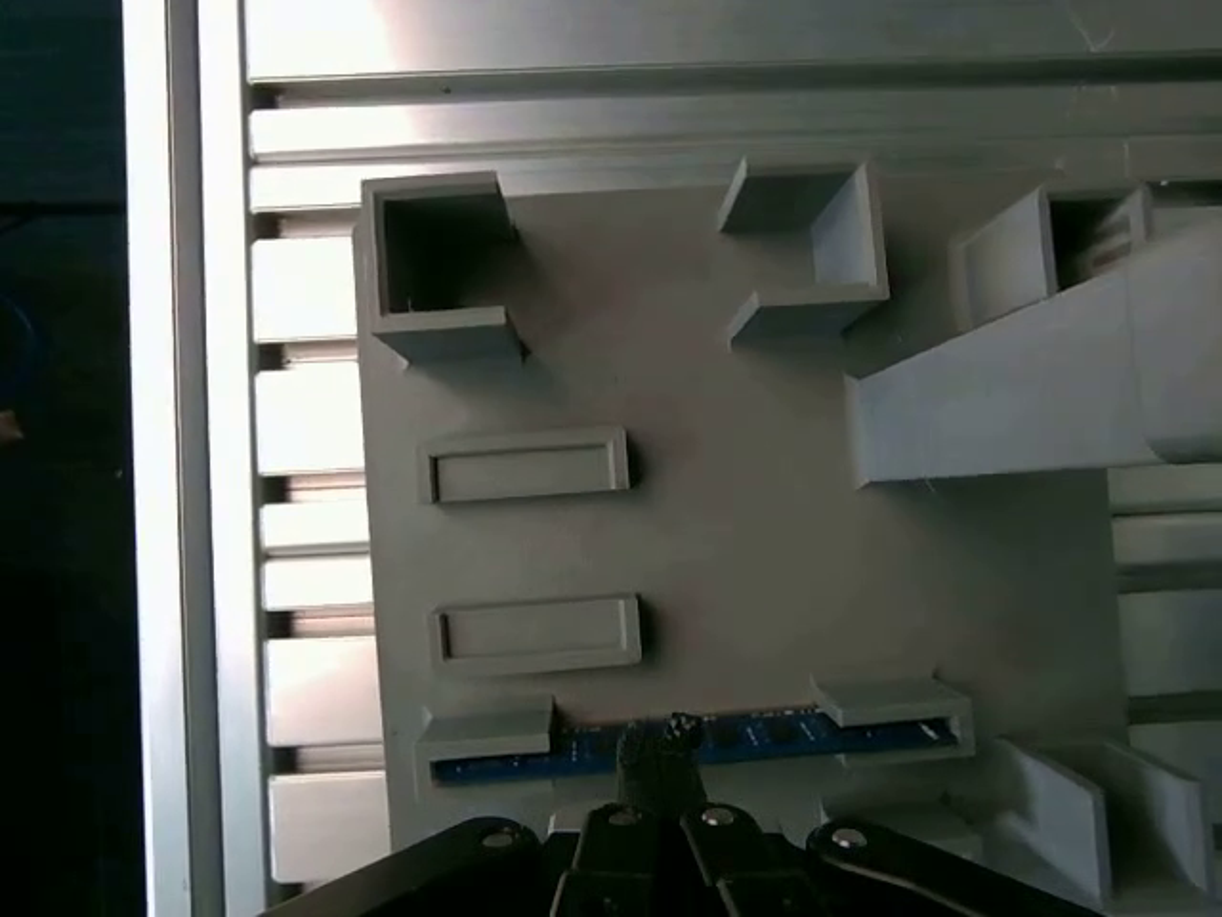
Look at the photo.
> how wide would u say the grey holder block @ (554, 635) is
1.9 centimeters.
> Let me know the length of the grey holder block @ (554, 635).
5.6 centimeters.
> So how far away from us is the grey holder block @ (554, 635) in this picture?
20.7 centimeters.
